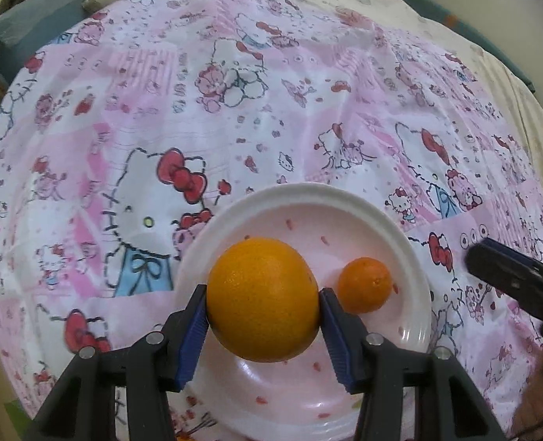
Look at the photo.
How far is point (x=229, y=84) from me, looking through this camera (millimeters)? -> approx. 244 millimeters
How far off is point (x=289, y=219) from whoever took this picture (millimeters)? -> approx. 193 millimeters
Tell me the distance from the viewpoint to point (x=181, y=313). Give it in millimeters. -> approx. 89 millimeters
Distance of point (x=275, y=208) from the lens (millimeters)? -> approx. 187 millimeters
